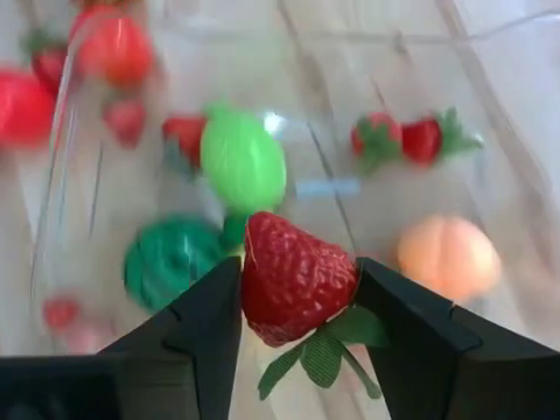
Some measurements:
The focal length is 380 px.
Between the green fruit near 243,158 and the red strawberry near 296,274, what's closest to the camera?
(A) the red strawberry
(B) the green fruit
A
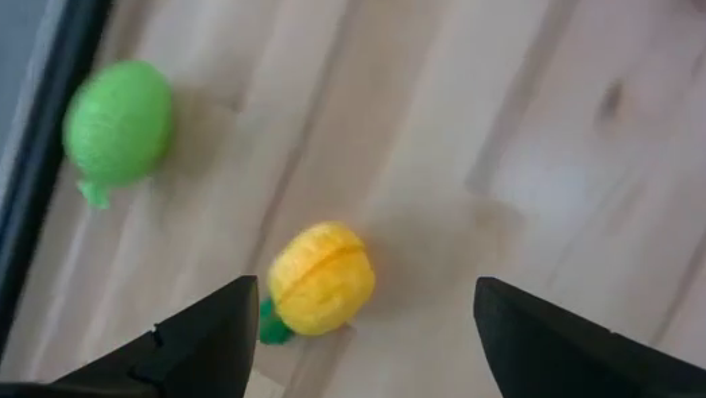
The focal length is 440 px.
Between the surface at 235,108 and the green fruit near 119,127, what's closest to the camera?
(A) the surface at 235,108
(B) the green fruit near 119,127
B
